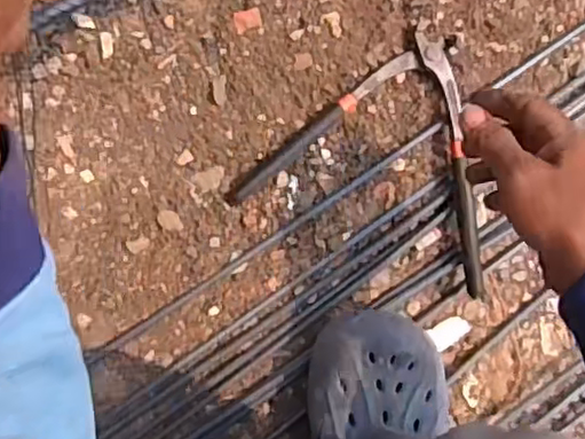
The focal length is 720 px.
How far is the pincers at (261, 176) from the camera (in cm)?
57.9
